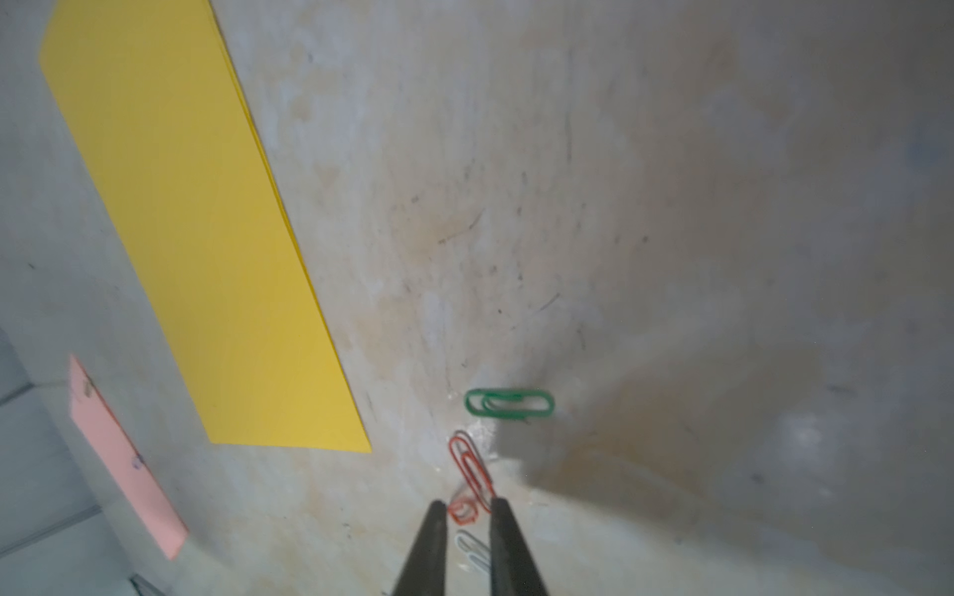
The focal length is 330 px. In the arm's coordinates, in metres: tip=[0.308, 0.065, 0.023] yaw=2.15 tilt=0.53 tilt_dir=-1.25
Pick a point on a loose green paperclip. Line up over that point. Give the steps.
Loose green paperclip: at (510, 403)
Spot straight below the gripper: (493, 477)
Error right in the image ≈ 0.004 m
Error up in the image ≈ 0.027 m
Image right, in the arm's axes = (cos(yaw), sin(yaw)) = (cos(2.15), sin(2.15)) = (-0.547, 0.837)
Image up, in the arm's axes = (-sin(yaw), cos(yaw)) = (-0.837, -0.547)
Move = error right * image right + error up * image up = 0.004 * (-0.547, 0.837) + 0.027 * (-0.837, -0.547) = (-0.025, -0.011) m
Target = tip + move = (0.308, 0.065) + (-0.025, -0.011) = (0.283, 0.054) m
Length of the move = sqrt((-0.025)^2 + (-0.011)^2) = 0.027 m
Lined up already (within 0.02 m)? 0.027 >= 0.02, so no
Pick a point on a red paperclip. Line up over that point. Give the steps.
Red paperclip: at (470, 467)
Spot straight below the gripper: (493, 477)
Error right in the image ≈ -0.009 m
Error up in the image ≈ 0.000 m
Image right, in the arm's axes = (cos(yaw), sin(yaw)) = (cos(2.15), sin(2.15)) = (-0.547, 0.837)
Image up, in the arm's axes = (-sin(yaw), cos(yaw)) = (-0.837, -0.547)
Move = error right * image right + error up * image up = -0.009 * (-0.547, 0.837) + 0.000 * (-0.837, -0.547) = (0.005, -0.008) m
Target = tip + move = (0.308, 0.065) + (0.005, -0.008) = (0.313, 0.057) m
Length of the move = sqrt(0.005^2 + (-0.008)^2) = 0.009 m
Lined up already (within 0.02 m)? 0.009 < 0.02, so yes
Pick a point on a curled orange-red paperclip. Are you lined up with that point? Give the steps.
Curled orange-red paperclip: at (461, 508)
Spot straight below the gripper: (493, 477)
Error right in the image ≈ -0.012 m
Error up in the image ≈ -0.018 m
Image right, in the arm's axes = (cos(yaw), sin(yaw)) = (cos(2.15), sin(2.15)) = (-0.547, 0.837)
Image up, in the arm's axes = (-sin(yaw), cos(yaw)) = (-0.837, -0.547)
Move = error right * image right + error up * image up = -0.012 * (-0.547, 0.837) + (-0.018) * (-0.837, -0.547) = (0.022, 0.000) m
Target = tip + move = (0.308, 0.065) + (0.022, 0.000) = (0.330, 0.065) m
Length of the move = sqrt(0.022^2 + 0.000^2) = 0.022 m
Lined up (within 0.02 m)? 0.022 >= 0.02, so no
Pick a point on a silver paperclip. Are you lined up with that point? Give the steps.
Silver paperclip: at (474, 554)
Spot straight below the gripper: (493, 477)
Error right in the image ≈ -0.007 m
Error up in the image ≈ -0.037 m
Image right, in the arm's axes = (cos(yaw), sin(yaw)) = (cos(2.15), sin(2.15)) = (-0.547, 0.837)
Image up, in the arm's axes = (-sin(yaw), cos(yaw)) = (-0.837, -0.547)
Move = error right * image right + error up * image up = -0.007 * (-0.547, 0.837) + (-0.037) * (-0.837, -0.547) = (0.035, 0.014) m
Target = tip + move = (0.308, 0.065) + (0.035, 0.014) = (0.343, 0.079) m
Length of the move = sqrt(0.035^2 + 0.014^2) = 0.038 m
Lined up (within 0.02 m)? 0.038 >= 0.02, so no
